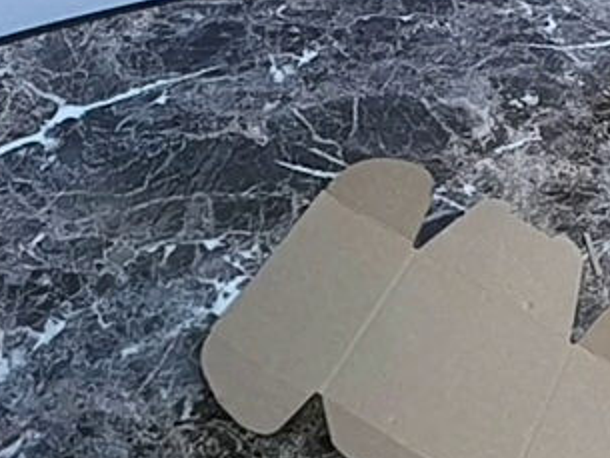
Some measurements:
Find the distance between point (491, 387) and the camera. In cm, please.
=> 32.8 cm
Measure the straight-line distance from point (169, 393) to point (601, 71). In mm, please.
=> 406 mm
